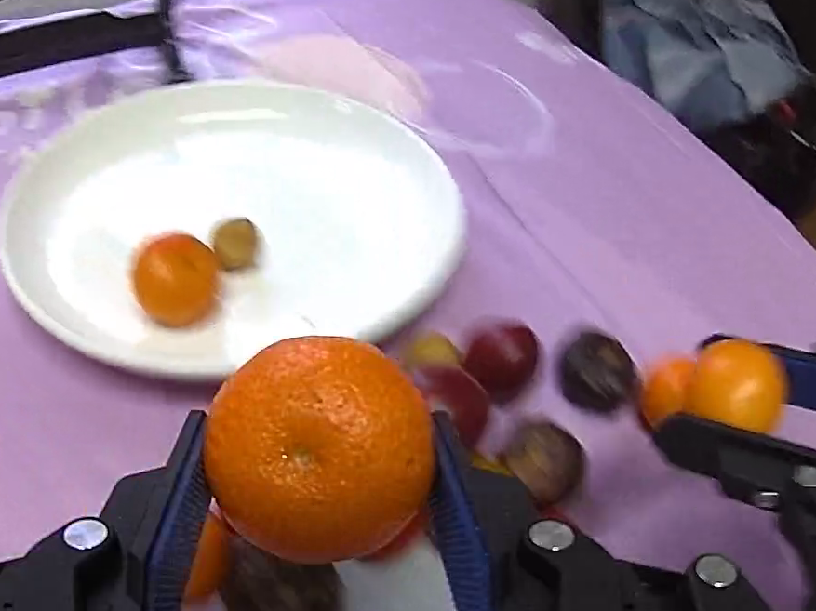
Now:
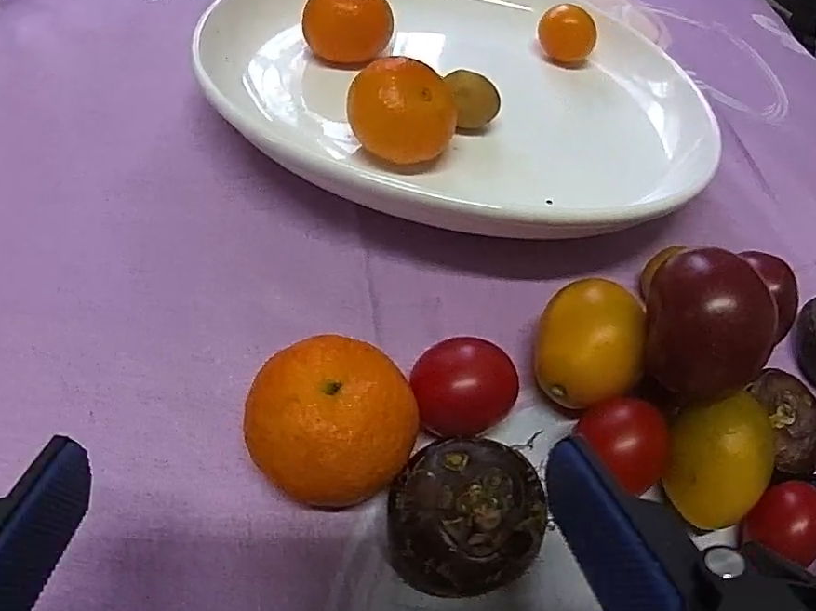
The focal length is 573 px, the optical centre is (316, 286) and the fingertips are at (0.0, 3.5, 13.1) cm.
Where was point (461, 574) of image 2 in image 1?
out of view
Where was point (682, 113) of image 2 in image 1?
[427, 194]
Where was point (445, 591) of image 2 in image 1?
out of view
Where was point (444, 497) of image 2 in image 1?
[256, 588]
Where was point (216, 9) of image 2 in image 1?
[12, 204]
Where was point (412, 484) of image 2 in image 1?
[238, 582]
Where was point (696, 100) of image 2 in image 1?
[440, 177]
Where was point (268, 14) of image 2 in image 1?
[57, 195]
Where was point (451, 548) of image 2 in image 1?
out of view
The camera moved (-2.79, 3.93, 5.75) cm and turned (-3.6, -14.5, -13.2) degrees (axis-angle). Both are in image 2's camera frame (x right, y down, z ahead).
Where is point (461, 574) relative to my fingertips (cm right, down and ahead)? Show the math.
In image 1: out of view, so can't triangulate
Estimated depth ≈ 11.9 cm
Right of the camera ≈ 3.4 cm
Down from the camera ≈ 6.7 cm
Offset = (right, down, depth) - fingertips = (3.4, 6.7, 11.9) - (0.0, 3.5, 13.1) = (3.4, 3.2, -1.2) cm
Is that point where the fingertips would close? no
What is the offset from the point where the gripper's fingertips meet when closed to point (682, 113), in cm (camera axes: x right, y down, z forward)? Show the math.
In image 1: (427, 194)
Lens distortion: too large to triangulate
Estimated depth ≈ 23.8 cm
Right of the camera ≈ 18.6 cm
Down from the camera ≈ -8.8 cm
Offset = (right, down, depth) - fingertips = (18.6, -8.8, 23.8) - (0.0, 3.5, 13.1) = (18.6, -12.3, 10.7) cm
Is that point where the fingertips would close? no
